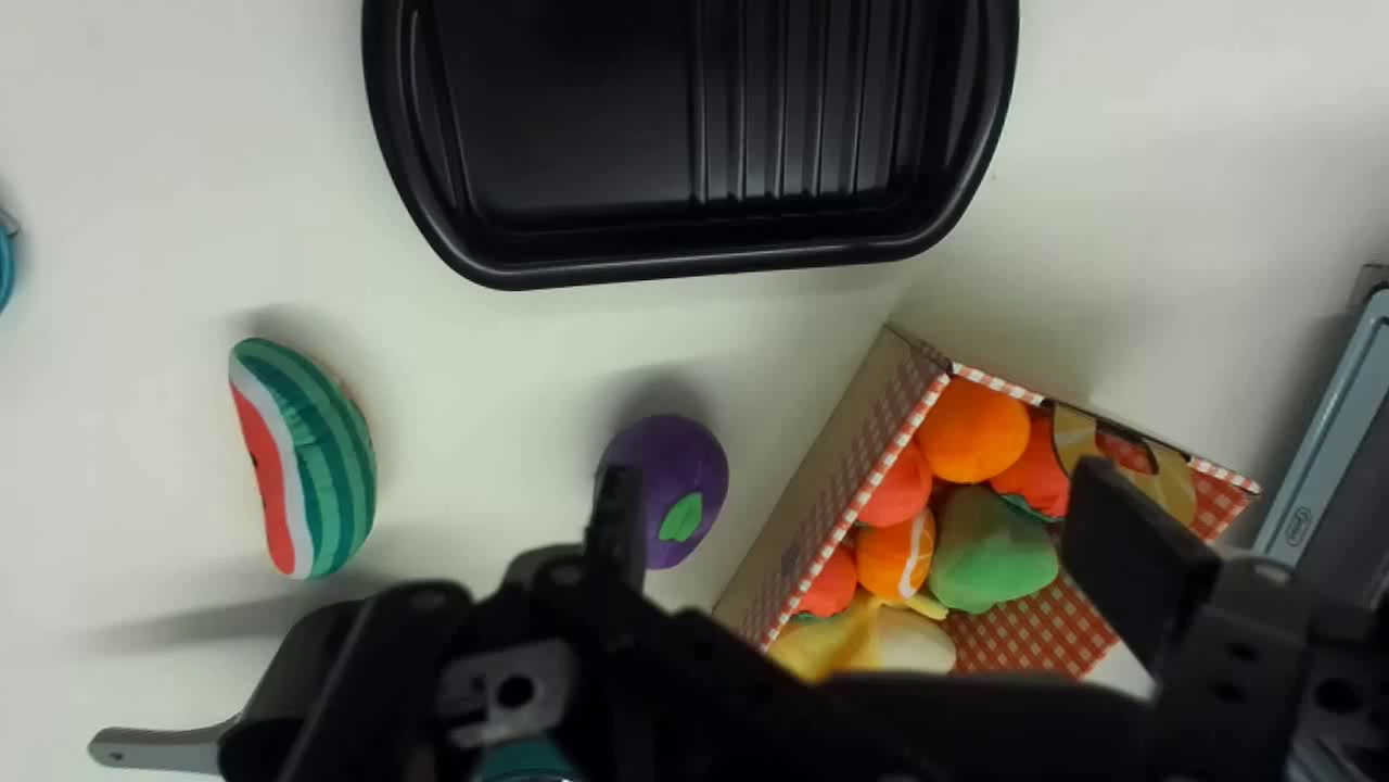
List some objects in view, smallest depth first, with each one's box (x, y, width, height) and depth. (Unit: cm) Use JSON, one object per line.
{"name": "black baking tray", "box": [362, 0, 656, 289], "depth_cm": 34.7}
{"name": "purple plush eggplant", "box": [601, 415, 128, 154], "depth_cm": 35.6}
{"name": "red checkered box", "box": [714, 326, 546, 352], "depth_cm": 35.7}
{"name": "watermelon slice toy", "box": [229, 339, 148, 240], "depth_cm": 36.4}
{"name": "orange toy fruit", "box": [916, 378, 114, 105], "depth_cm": 39.6}
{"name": "orange toy fruit", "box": [858, 442, 74, 85], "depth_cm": 40.5}
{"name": "orange toy fruit", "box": [990, 418, 80, 100], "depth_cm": 41.6}
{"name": "green toy pepper", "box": [927, 485, 132, 129], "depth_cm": 42.5}
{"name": "orange toy fruit", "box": [855, 508, 80, 96], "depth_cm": 43.2}
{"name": "orange toy fruit", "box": [799, 547, 58, 71], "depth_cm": 43.6}

